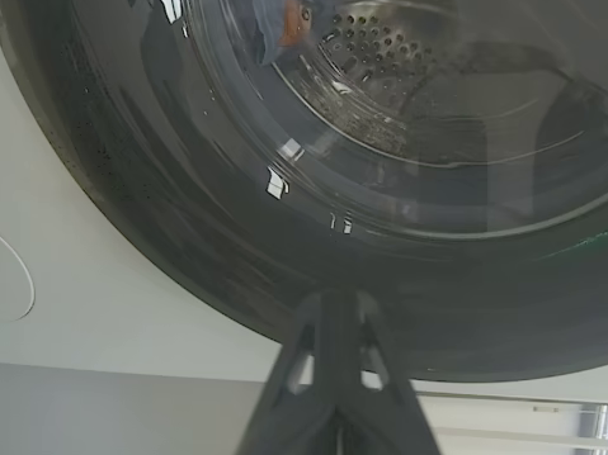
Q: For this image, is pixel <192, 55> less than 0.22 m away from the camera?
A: No
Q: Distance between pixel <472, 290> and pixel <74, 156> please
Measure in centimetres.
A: 24.6 cm
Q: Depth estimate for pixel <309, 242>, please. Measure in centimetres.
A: 37.8 cm
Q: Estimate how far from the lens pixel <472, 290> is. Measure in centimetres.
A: 37.0 cm
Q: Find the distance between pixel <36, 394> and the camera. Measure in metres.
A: 0.665 m
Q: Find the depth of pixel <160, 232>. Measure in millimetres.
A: 370 mm
